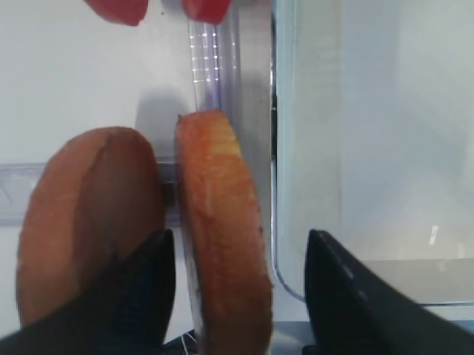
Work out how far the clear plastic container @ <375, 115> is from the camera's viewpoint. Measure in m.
around 0.169 m
